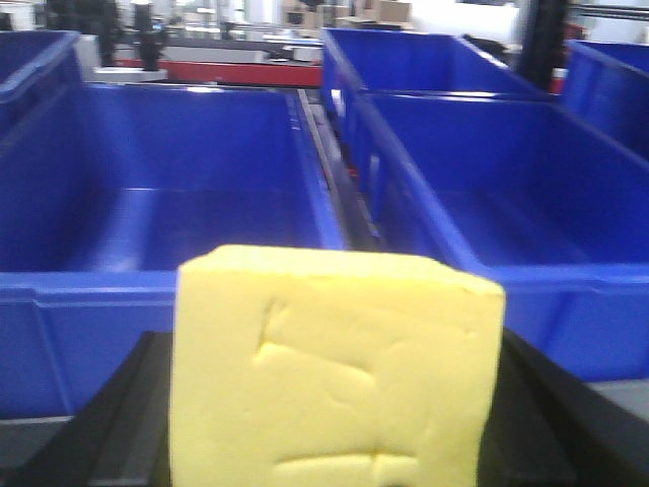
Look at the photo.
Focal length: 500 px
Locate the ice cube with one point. I don't see any ice cube in this image.
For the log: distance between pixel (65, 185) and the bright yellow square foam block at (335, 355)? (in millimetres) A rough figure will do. 738 mm
